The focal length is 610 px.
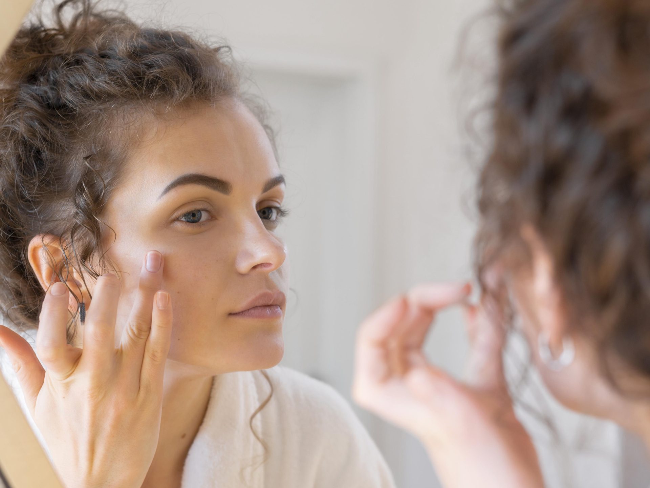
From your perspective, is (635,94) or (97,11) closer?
(635,94)

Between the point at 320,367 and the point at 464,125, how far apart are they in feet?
0.98

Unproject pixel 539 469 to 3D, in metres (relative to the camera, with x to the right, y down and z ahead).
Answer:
(0.09, 0.10, 0.26)

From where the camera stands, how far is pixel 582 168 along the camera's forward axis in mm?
214

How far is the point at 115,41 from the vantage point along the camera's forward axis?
400mm

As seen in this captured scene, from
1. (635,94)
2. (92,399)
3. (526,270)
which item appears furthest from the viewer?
(92,399)

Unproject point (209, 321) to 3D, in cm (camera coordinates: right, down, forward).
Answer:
(-7, 5, 40)

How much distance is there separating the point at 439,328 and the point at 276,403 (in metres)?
0.17

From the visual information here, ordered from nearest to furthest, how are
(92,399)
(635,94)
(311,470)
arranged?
(635,94), (92,399), (311,470)

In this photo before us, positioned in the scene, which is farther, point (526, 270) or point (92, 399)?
point (92, 399)

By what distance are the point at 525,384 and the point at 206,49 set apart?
31 centimetres

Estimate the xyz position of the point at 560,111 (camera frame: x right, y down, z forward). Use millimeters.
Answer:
(84, -47, 217)

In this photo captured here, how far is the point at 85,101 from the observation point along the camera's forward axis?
0.40 metres

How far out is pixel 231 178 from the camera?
400 millimetres

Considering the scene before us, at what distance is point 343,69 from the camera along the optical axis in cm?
44

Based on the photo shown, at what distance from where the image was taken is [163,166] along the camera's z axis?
0.40m

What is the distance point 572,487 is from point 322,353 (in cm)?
24

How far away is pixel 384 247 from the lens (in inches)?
19.8

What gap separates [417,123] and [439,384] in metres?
0.25

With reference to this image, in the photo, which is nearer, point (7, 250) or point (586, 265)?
point (586, 265)

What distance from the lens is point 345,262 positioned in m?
0.49

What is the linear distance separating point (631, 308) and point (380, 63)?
300 mm

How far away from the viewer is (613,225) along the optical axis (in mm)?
213
